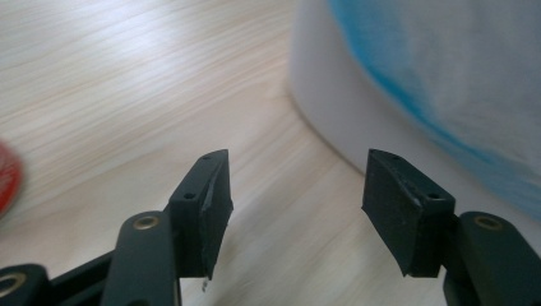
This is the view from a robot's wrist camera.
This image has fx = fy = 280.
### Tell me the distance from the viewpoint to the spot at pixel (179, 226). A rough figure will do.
The estimated depth of the spot at pixel (179, 226) from the camera is 70 mm.

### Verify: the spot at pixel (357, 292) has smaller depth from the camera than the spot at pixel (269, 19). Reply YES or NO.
YES

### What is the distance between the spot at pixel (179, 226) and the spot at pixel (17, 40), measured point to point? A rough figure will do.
Going straight from the spot at pixel (179, 226) to the spot at pixel (17, 40) covers 204 mm.

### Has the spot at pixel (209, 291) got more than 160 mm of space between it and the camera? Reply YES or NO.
NO

